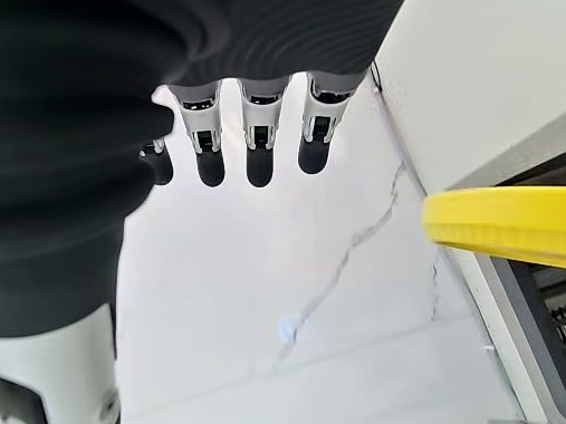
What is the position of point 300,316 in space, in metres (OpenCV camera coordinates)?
(0.029, 0.176, 0.594)

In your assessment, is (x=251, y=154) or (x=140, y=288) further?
(x=140, y=288)

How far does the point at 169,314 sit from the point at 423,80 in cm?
58.1

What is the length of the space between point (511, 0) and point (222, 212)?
0.463 metres

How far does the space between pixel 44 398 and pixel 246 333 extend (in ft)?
1.911

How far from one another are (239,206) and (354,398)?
1.203ft

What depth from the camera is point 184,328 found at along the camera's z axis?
634 millimetres

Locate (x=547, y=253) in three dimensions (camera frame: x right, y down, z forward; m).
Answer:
(0.134, 0.022, 0.195)

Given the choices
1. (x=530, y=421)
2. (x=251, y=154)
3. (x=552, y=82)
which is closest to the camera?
(x=251, y=154)

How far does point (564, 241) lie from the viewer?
18.1 centimetres

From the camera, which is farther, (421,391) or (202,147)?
(421,391)

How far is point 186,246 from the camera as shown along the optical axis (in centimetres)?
63.8

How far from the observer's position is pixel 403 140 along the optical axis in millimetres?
568

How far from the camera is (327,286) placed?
586 mm

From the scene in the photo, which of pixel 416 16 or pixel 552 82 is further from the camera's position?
pixel 416 16

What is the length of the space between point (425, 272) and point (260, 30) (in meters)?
0.546

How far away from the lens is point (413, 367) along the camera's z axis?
1.827 feet

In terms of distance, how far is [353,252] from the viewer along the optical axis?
0.579 meters

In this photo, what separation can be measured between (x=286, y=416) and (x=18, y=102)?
66.0 centimetres

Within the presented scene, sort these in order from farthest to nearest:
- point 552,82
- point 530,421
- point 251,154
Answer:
point 530,421, point 552,82, point 251,154

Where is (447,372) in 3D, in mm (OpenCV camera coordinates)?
(241, 239, 547)

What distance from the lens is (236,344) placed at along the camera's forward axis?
0.614 meters

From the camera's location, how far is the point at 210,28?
6.3cm
